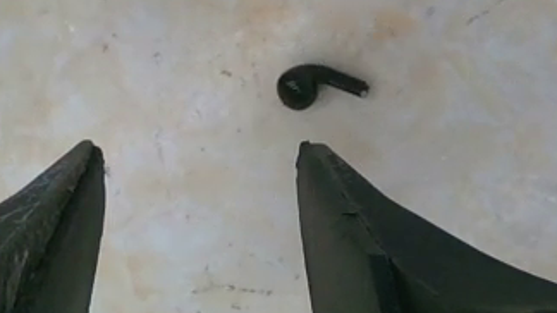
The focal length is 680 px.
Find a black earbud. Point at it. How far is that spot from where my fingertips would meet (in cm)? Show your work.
Where the fingertips would meet: at (204, 154), depth ≈ 14.9 cm
Black earbud: at (299, 83), depth ≈ 24.6 cm
Ahead = object depth - fingertip depth = 24.6 - 14.9 = 9.7 cm
Right of the fingertips ≈ 3.2 cm
Down from the fingertips ≈ -1.3 cm
Total distance = √(ahead² + right² + down²) = √(9.7² + 3.2² + (-1.3)²) = 10.3 cm
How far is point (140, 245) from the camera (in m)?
0.273
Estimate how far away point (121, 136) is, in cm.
27.2
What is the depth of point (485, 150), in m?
0.238
